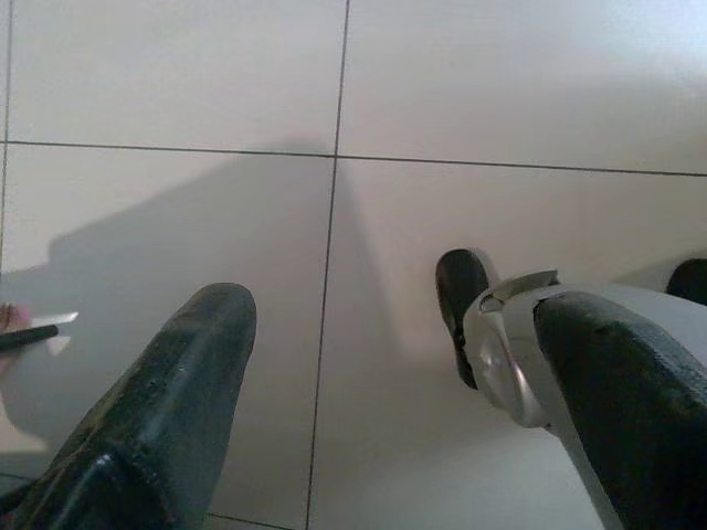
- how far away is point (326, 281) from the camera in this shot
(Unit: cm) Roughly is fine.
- 62 cm
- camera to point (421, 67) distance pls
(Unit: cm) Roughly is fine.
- 58 cm
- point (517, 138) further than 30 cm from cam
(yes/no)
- yes
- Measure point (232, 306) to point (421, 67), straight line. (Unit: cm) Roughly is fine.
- 57 cm
